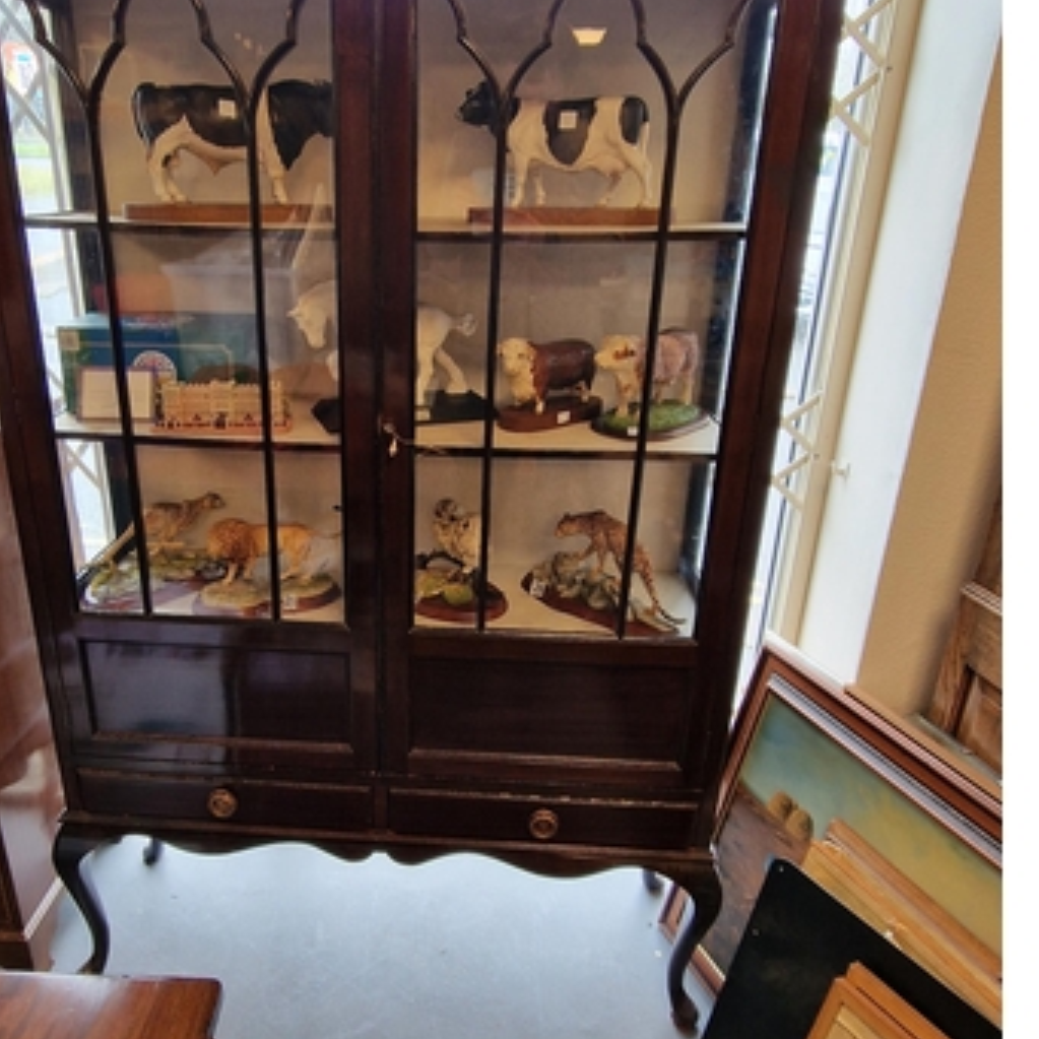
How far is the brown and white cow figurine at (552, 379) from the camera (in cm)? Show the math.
Edges: (499, 365), (595, 365)
True size ≈ 14.8 cm
Apparent size = 595 − 499 = 96 px
Focal length ≈ 800 px
Distance = focal length × true size ÷ apparent size = 800 × 14.8 ÷ 96 = 123.3 cm
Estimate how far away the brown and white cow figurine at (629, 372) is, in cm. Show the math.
Edges: (595, 367), (699, 367)
True size ≈ 15.4 cm
Apparent size = 699 − 595 = 104 px
Distance = focal length × true size ÷ apparent size = 800 × 15.4 ÷ 104 = 118.5 cm
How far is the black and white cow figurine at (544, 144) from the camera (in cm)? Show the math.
Edges: (459, 117), (649, 114)
True size ≈ 26.5 cm
Apparent size = √((649 − 459)² + (117 − 114)²) = 190 px
Distance = focal length × true size ÷ apparent size = 800 × 26.5 ÷ 190 = 111.6 cm
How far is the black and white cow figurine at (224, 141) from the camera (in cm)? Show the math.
Edges: (137, 134), (333, 134)
True size ≈ 27.6 cm
Apparent size = 333 − 137 = 196 px
Distance = focal length × true size ÷ apparent size = 800 × 27.6 ÷ 196 = 112.7 cm
